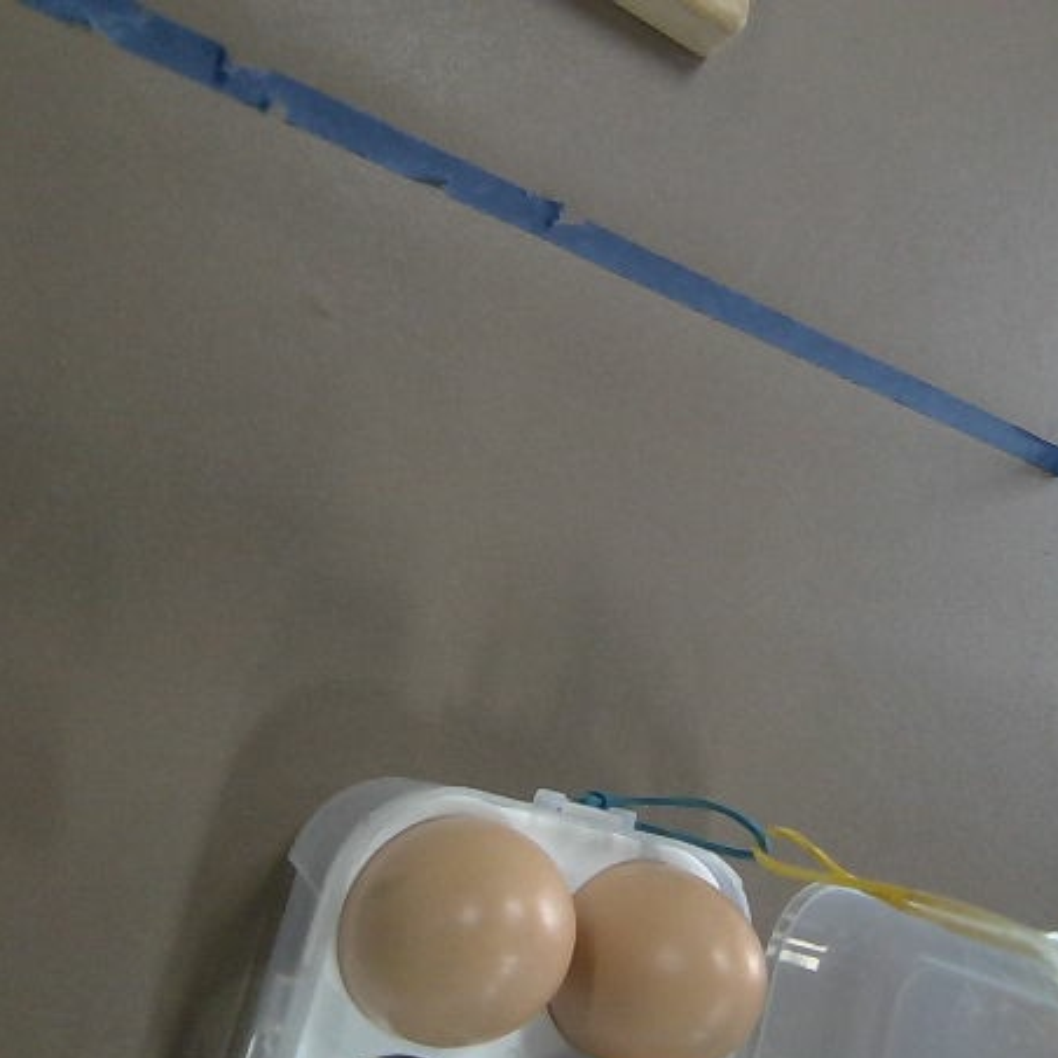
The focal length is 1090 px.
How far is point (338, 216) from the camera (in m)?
0.244
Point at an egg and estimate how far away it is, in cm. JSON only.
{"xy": [457, 918], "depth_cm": 19.9}
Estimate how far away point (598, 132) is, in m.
0.282
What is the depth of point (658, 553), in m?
0.289
